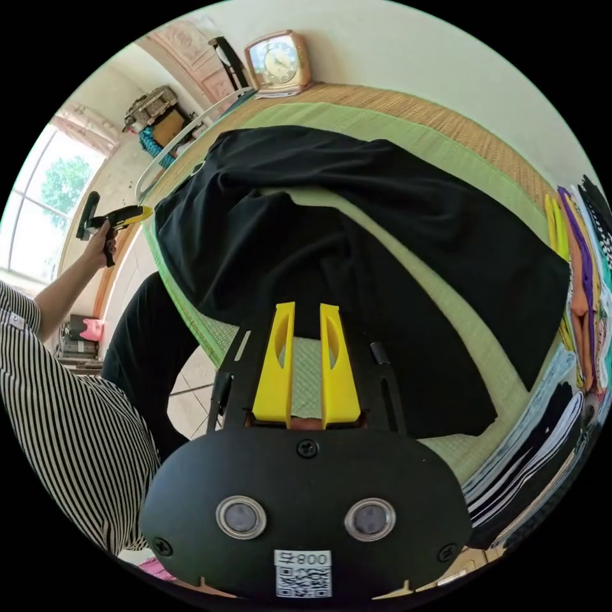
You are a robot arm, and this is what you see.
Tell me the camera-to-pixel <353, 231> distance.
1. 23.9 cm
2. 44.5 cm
1.
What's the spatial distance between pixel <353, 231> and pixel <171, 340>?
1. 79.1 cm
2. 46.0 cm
2.
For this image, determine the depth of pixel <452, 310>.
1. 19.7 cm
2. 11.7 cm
1.
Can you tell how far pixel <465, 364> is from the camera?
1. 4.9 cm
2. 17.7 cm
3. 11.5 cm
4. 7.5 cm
2.
